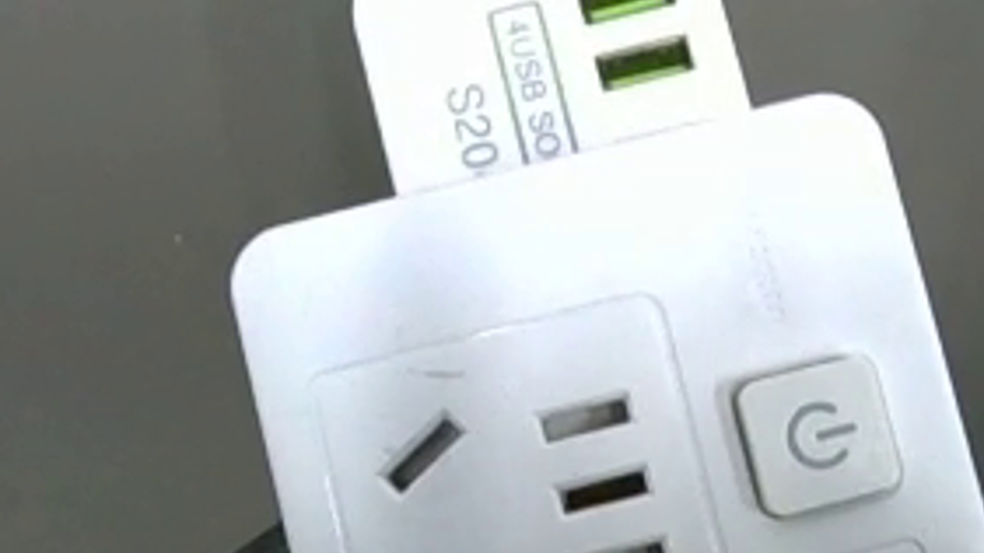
Taking error as where the robot ended minus where it should be, in image x increasing rightward: if it should be at the long white plastic power strip but ended at the grey power button seen at (817, 446), is the error positive or negative?
positive
Which of the grey power button seen at (817, 446) or the long white plastic power strip could a straight wire from the camera reach only using the longer length?
the long white plastic power strip
If the true camera distance of the long white plastic power strip were mistakenly recorded as the distance of the white square plastic plug adapter, would the recorded value for the white square plastic plug adapter be too low or too high?
too high
Which side of the long white plastic power strip would I tap, left or right as seen in the image, to move it closer to the grey power button seen at (817, 446)?
left
